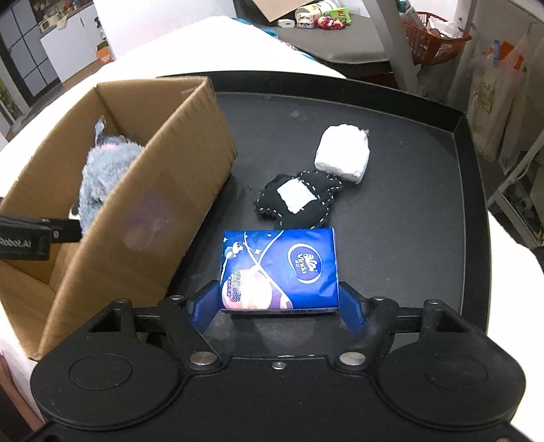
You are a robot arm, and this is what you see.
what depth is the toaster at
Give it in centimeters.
I can't find the toaster in this picture.
At which pixel can you see a blue tissue pack, and how far away, in centimeters?
(282, 268), 13.1 cm
How far from the camera would you say pixel (247, 163) is? Give it in centimeters.
23.2 cm
